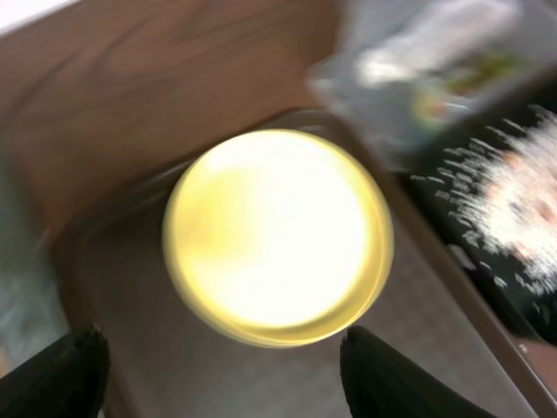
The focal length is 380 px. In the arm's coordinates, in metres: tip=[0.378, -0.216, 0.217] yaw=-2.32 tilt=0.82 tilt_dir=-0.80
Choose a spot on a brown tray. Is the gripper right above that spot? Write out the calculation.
Brown tray: pixel (188, 373)
Spot straight below the gripper: (205, 350)
Error right in the picture ≈ -0.013 m
Error up in the picture ≈ -0.016 m
Picture right, in the arm's axes = (cos(yaw), sin(yaw)) = (cos(-2.32), sin(-2.32)) = (-0.681, -0.732)
Picture up, in the arm's axes = (-sin(yaw), cos(yaw)) = (0.732, -0.681)
Move = error right × picture right + error up × picture up = -0.013 × (-0.681, -0.732) + (-0.016) × (0.732, -0.681) = (-0.003, 0.020) m
Goal = tip + move = (0.378, -0.216) + (-0.003, 0.020) = (0.375, -0.196) m
Length of the move = √((-0.003)² + 0.020²) = 0.02022 m
Lined up (within 0.02 m)? 0.02022 ≥ 0.02, so no
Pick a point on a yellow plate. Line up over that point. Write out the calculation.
Yellow plate: pixel (279, 230)
Spot straight below the gripper: (205, 350)
Error right in the picture ≈ 0.062 m
Error up in the picture ≈ 0.100 m
Picture right, in the arm's axes = (cos(yaw), sin(yaw)) = (cos(-2.32), sin(-2.32)) = (-0.681, -0.732)
Picture up, in the arm's axes = (-sin(yaw), cos(yaw)) = (0.732, -0.681)
Move = error right × picture right + error up × picture up = 0.062 × (-0.681, -0.732) + 0.100 × (0.732, -0.681) = (0.031, -0.113) m
Goal = tip + move = (0.378, -0.216) + (0.031, -0.113) = (0.409, -0.329) m
Length of the move = √(0.031² + (-0.113)²) = 0.117 m
Already lined up (within 0.02 m)? 0.117 ≥ 0.02, so no
